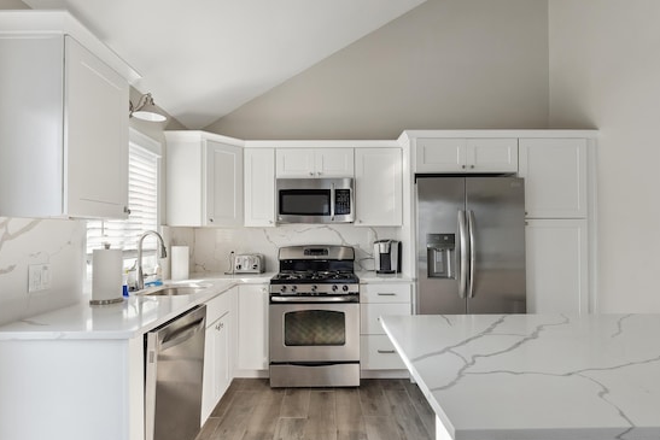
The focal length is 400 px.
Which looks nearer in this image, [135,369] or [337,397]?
[135,369]

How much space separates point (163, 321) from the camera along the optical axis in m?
1.81

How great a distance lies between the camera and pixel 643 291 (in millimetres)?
2609

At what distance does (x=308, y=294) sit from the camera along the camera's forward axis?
3274 mm

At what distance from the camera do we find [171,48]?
262 cm

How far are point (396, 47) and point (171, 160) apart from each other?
95.0 inches

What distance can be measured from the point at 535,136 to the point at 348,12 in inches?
74.7

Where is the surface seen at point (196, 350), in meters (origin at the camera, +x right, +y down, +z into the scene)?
(-0.76, 0.74, 2.28)

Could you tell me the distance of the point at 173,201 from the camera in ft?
11.3

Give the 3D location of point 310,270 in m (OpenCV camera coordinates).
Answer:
(-0.18, 0.50, 3.86)

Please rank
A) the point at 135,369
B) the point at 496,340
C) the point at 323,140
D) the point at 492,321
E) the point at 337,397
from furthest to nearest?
1. the point at 323,140
2. the point at 337,397
3. the point at 135,369
4. the point at 492,321
5. the point at 496,340

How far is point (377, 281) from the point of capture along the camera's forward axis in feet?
10.9

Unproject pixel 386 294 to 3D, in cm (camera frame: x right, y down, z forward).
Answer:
(48, 63, 330)

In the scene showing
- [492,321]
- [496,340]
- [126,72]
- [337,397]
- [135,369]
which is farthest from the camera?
[337,397]

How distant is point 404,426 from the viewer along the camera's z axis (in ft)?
8.39

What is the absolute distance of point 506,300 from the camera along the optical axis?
3085mm

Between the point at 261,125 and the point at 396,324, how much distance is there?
311 centimetres

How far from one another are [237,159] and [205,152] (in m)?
0.30

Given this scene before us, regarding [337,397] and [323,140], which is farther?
[323,140]

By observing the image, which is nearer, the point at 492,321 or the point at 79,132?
the point at 492,321

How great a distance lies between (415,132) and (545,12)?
83.4 inches

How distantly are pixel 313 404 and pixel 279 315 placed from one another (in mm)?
738

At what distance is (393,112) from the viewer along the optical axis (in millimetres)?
3980
